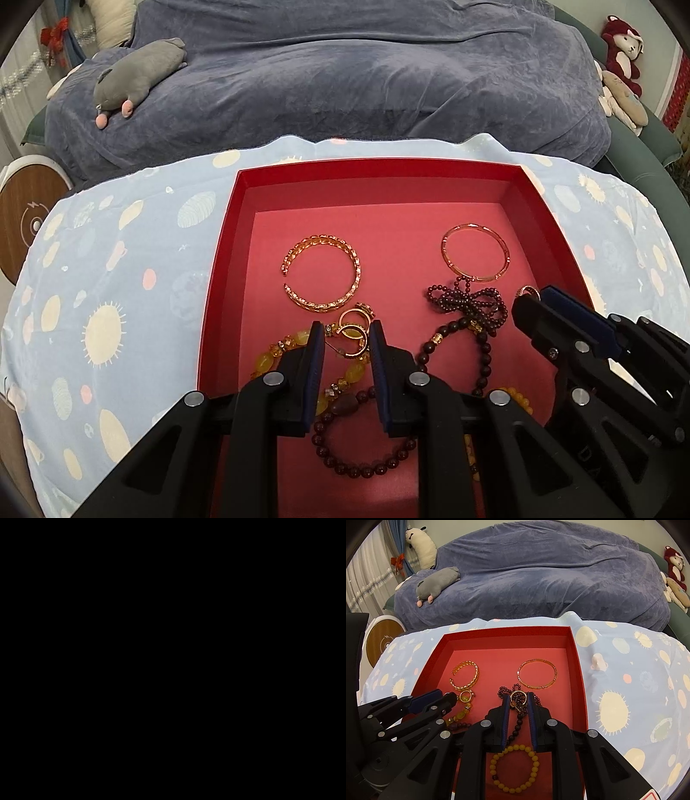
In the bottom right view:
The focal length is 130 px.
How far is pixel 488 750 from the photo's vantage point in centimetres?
6.4

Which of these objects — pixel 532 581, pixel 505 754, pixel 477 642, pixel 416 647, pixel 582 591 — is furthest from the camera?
pixel 532 581

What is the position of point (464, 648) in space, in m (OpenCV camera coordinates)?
(-0.112, -0.035, 0.261)

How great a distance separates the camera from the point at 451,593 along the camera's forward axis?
2.379 feet

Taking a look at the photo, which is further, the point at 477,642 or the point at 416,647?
the point at 416,647

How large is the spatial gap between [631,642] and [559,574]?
25.82 inches

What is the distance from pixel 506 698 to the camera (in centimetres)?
11.2

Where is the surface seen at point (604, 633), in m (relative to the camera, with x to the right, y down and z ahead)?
(0.191, -0.070, 0.248)

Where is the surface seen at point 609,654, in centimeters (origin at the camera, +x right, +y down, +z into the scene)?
(17.3, -2.0, 21.2)

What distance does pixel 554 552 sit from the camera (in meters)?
0.713

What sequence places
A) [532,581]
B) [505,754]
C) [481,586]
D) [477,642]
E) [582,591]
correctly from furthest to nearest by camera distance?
[481,586] > [532,581] > [582,591] > [477,642] > [505,754]

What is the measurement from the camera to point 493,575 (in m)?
0.828

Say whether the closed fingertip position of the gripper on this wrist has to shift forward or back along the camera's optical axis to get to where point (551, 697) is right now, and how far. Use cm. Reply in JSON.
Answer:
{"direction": "forward", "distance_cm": 5.1}

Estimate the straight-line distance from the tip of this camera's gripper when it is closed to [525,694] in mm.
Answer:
51

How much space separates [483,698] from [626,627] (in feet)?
1.205

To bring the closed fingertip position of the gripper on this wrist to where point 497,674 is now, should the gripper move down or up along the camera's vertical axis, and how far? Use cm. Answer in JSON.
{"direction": "up", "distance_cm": 2.2}

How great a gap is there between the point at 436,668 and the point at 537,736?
0.226 m

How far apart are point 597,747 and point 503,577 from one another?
2.916ft

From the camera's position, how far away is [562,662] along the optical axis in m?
0.212

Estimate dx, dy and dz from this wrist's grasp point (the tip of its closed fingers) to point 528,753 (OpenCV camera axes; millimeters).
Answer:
(11, 70, 4)

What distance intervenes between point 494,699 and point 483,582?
0.823 m

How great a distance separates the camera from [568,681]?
7.48 inches

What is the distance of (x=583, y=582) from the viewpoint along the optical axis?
1.884 feet

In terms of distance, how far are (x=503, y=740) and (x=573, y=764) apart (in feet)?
0.134

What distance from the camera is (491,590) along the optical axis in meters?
0.657

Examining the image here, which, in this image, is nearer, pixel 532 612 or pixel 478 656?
pixel 478 656

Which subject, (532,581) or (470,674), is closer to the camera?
(470,674)
